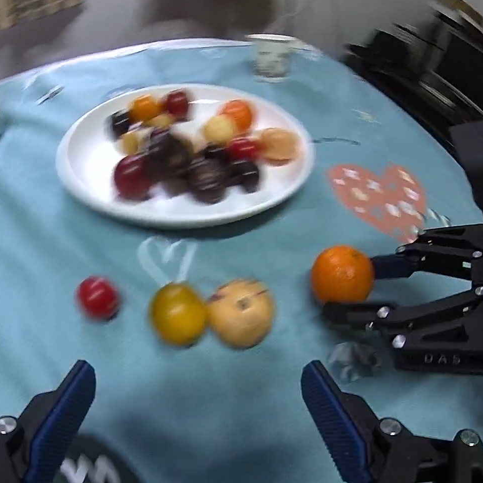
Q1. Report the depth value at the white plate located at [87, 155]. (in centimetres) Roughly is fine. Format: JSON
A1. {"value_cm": 29}

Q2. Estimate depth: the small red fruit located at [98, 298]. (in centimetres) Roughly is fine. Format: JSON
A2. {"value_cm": 20}

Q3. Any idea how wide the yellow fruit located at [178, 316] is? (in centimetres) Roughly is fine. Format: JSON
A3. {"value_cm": 3}

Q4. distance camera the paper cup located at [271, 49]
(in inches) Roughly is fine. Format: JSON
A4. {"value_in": 15}

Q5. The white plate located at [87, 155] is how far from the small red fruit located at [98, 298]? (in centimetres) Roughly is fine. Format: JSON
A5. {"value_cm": 17}

